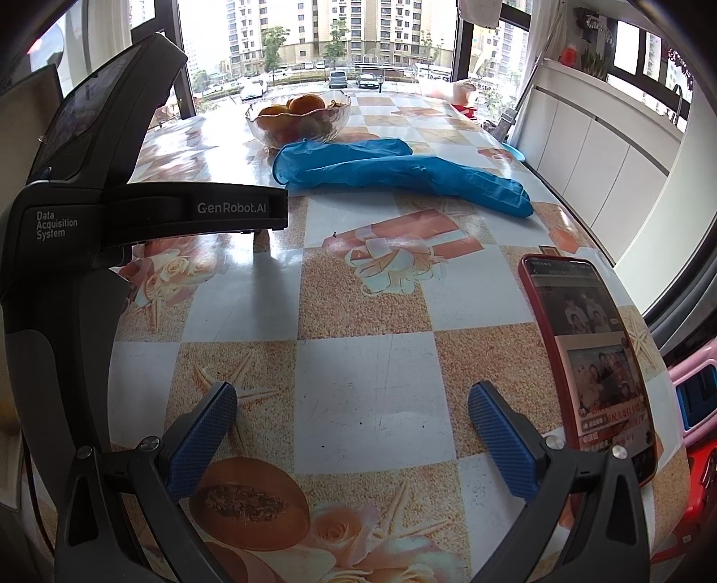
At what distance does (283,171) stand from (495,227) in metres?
0.17

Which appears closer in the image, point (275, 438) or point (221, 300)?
point (275, 438)

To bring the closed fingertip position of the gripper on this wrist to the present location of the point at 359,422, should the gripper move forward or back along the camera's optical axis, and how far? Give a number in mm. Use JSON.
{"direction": "back", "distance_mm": 23}

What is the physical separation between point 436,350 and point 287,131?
249 mm

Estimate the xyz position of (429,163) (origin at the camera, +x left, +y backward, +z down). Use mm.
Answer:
(-62, -192, -114)

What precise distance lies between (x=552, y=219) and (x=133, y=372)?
0.34 metres

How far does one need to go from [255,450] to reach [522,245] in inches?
8.25

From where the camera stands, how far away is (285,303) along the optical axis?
14.2cm

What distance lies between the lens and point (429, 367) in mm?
121

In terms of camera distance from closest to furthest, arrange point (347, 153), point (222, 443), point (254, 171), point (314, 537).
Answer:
point (314, 537) < point (222, 443) < point (347, 153) < point (254, 171)

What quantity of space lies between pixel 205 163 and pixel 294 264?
23.2 centimetres

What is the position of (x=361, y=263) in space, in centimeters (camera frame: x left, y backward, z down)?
(-0.6, -15.9, -2.6)

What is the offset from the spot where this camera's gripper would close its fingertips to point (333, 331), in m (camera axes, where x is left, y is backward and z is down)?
(0.010, -0.003, -0.025)

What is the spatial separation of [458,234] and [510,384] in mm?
106

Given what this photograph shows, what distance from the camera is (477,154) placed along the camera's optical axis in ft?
0.87

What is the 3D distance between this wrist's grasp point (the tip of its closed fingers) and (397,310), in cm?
4.3

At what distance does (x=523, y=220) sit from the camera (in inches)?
7.51

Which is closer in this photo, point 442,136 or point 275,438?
point 275,438

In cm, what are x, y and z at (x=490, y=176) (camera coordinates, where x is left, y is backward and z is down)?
(-12.0, -19.8, -11.3)

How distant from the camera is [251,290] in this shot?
147 millimetres

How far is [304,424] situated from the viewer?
0.348 ft

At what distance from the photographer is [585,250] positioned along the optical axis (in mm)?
170

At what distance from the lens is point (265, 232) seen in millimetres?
177

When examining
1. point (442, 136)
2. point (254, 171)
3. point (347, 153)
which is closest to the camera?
point (347, 153)

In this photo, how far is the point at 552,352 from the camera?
116 mm

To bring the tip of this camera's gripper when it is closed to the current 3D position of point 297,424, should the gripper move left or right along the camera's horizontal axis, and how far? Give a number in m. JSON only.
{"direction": "left", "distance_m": 0.023}

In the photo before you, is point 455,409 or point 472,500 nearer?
point 472,500
